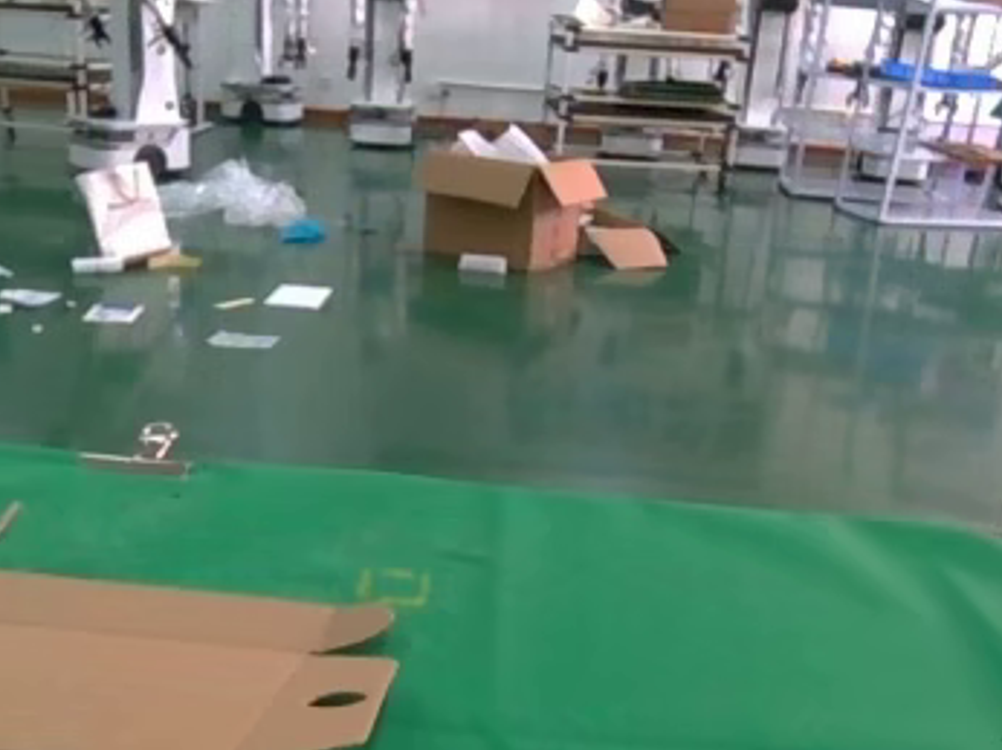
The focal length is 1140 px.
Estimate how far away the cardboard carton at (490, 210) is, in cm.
433.6
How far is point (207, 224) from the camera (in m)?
4.520
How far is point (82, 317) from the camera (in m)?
3.486
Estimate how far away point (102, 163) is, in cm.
505.7
